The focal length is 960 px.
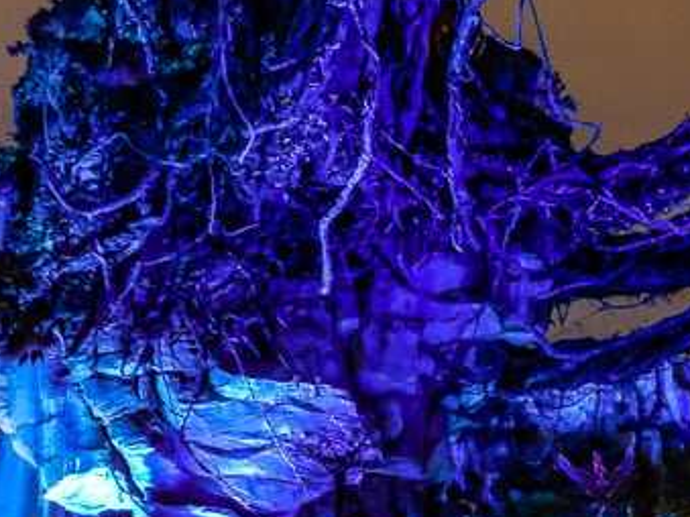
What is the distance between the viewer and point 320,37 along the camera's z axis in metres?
12.4

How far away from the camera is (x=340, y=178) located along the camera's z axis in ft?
46.3

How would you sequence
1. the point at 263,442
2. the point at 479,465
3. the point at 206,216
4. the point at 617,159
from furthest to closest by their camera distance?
the point at 479,465 → the point at 263,442 → the point at 206,216 → the point at 617,159

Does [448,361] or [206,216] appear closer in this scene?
[206,216]

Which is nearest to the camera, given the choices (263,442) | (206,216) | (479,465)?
(206,216)

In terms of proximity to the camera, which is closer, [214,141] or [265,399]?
[214,141]

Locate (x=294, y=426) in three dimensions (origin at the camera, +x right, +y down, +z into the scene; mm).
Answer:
(-904, 3063, 17486)

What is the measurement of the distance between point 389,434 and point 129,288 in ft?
19.8

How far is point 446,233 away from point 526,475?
482 inches

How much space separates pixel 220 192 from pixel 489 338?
19.4ft

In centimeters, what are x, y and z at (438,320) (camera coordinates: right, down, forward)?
(171, 114, 1734)

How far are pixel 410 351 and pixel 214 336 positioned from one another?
3673 millimetres

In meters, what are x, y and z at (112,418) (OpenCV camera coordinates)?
(-4.27, 2.98, 18.13)

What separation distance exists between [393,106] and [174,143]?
3491 mm

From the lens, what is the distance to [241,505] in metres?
18.9

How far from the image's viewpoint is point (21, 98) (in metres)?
19.7

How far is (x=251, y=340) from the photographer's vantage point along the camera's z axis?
648 inches

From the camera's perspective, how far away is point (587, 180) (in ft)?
42.3

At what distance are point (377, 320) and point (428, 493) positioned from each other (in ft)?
15.4

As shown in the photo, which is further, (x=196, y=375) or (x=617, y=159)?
(x=196, y=375)

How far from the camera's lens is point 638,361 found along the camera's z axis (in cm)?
1552

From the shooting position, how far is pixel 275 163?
13700mm

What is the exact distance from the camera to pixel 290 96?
40.2 ft
